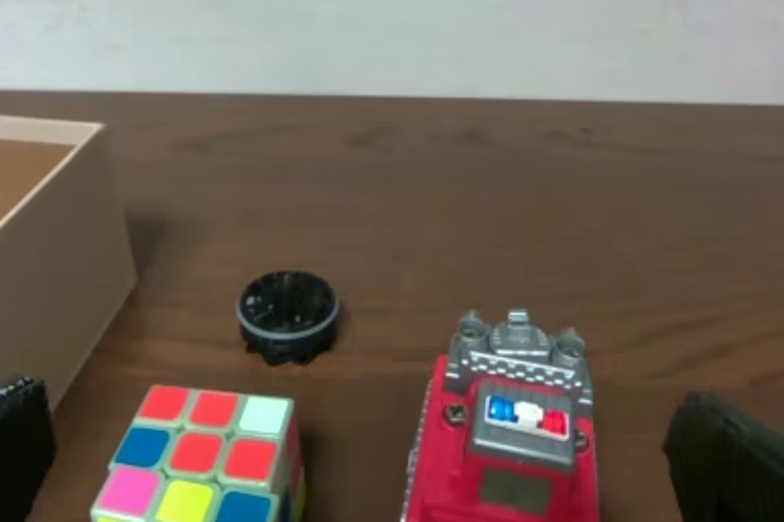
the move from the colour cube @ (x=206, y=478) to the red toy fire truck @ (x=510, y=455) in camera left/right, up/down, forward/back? Right 9.5 centimetres, up 1.2 centimetres and back 1.1 centimetres.
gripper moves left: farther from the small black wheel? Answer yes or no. No.
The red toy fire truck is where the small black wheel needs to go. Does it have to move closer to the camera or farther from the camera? Closer.
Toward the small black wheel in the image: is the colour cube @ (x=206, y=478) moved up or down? Up.
